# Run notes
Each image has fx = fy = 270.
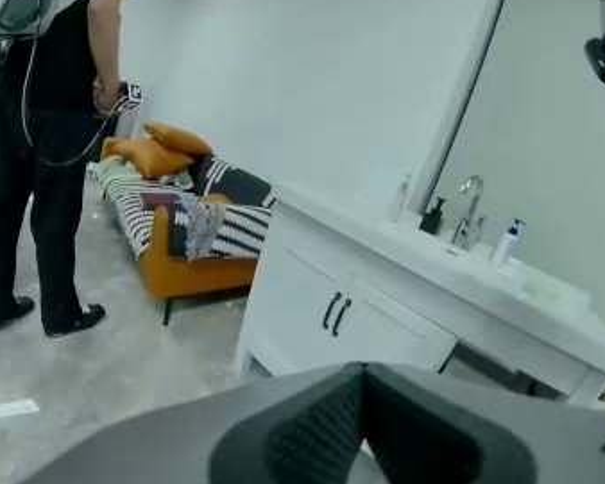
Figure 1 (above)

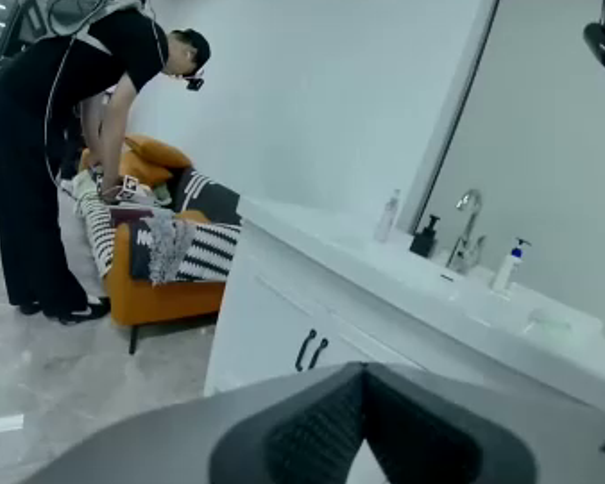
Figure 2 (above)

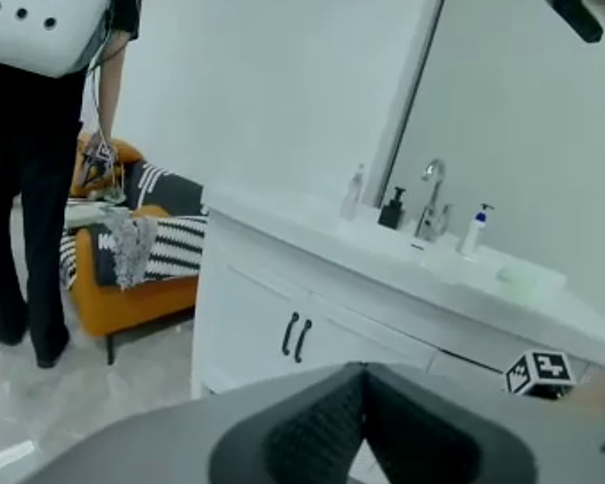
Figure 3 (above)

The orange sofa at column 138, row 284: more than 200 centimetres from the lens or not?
no
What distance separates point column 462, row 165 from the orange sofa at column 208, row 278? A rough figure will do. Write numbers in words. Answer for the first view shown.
one hundred twenty-six centimetres
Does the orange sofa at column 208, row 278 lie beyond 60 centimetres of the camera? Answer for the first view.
yes
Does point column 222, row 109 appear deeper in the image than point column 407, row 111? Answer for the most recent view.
yes
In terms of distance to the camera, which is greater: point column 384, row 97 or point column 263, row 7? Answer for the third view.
point column 263, row 7
